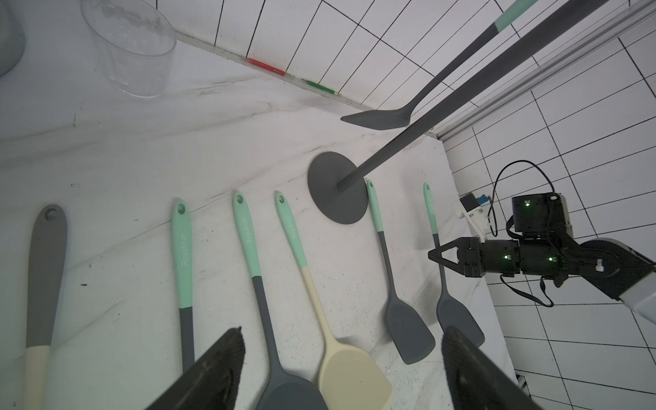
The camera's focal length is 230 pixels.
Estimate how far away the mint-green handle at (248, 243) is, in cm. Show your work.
True span: about 11.1 cm
Edge pixels: (236, 191), (257, 276)
Span in pixels = sqrt((257 - 236)^2 + (276 - 191)^2) = 88 px
Distance = focal length * true span / span in pixels = 230 * 11.1 / 88 = 29.0 cm
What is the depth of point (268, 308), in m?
0.294
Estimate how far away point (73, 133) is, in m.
0.238
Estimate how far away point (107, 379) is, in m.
0.202
